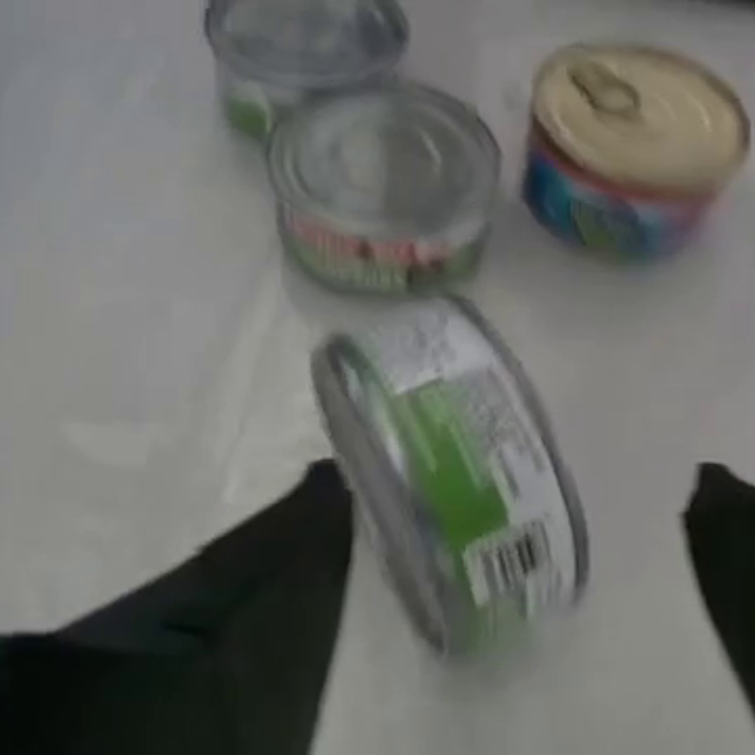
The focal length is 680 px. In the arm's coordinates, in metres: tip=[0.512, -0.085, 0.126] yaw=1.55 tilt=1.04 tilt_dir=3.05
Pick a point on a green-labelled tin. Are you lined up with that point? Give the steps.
Green-labelled tin: pixel (454, 500)
Spot straight below the gripper: (491, 572)
Gap right in the picture ≈ -0.008 m
Gap up in the picture ≈ 0.010 m
Picture right, in the arm's axes = (cos(yaw), sin(yaw)) = (cos(1.55), sin(1.55)) = (0.021, 1.000)
Picture up, in the arm's axes = (-sin(yaw), cos(yaw)) = (-1.000, 0.021)
Move = gap right × picture right + gap up × picture up = -0.008 × (0.021, 1.000) + 0.010 × (-1.000, 0.021) = (-0.010, -0.008) m
New position = tip + move = (0.512, -0.085) + (-0.010, -0.008) = (0.502, -0.093) m
Length of the move = √((-0.010)² + (-0.008)²) = 0.013 m
Lined up (within 0.02 m)? 0.013 < 0.02, so yes
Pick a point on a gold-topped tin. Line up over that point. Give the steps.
Gold-topped tin: pixel (638, 145)
Spot straight below the gripper: (491, 572)
Gap right in the picture ≈ 0.061 m
Gap up in the picture ≈ 0.173 m
Picture right, in the arm's axes = (cos(yaw), sin(yaw)) = (cos(1.55), sin(1.55)) = (0.021, 1.000)
Picture up, in the arm's axes = (-sin(yaw), cos(yaw)) = (-1.000, 0.021)
Move = gap right × picture right + gap up × picture up = 0.061 × (0.021, 1.000) + 0.173 × (-1.000, 0.021) = (-0.172, 0.065) m
New position = tip + move = (0.512, -0.085) + (-0.172, 0.065) = (0.340, -0.020) m
Length of the move = √((-0.172)² + 0.065²) = 0.184 m
Lined up to begin with (within 0.02 m)? 0.184 ≥ 0.02, so no
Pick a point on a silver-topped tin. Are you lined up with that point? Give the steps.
Silver-topped tin: pixel (386, 187)
Spot straight below the gripper: (491, 572)
Gap right in the picture ≈ -0.030 m
Gap up in the picture ≈ 0.149 m
Picture right, in the arm's axes = (cos(yaw), sin(yaw)) = (cos(1.55), sin(1.55)) = (0.021, 1.000)
Picture up, in the arm's axes = (-sin(yaw), cos(yaw)) = (-1.000, 0.021)
Move = gap right × picture right + gap up × picture up = -0.030 × (0.021, 1.000) + 0.149 × (-1.000, 0.021) = (-0.150, -0.027) m
New position = tip + move = (0.512, -0.085) + (-0.150, -0.027) = (0.362, -0.112) m
Length of the move = √((-0.150)² + (-0.027)²) = 0.152 m
Lined up (within 0.02 m)? 0.152 ≥ 0.02, so no
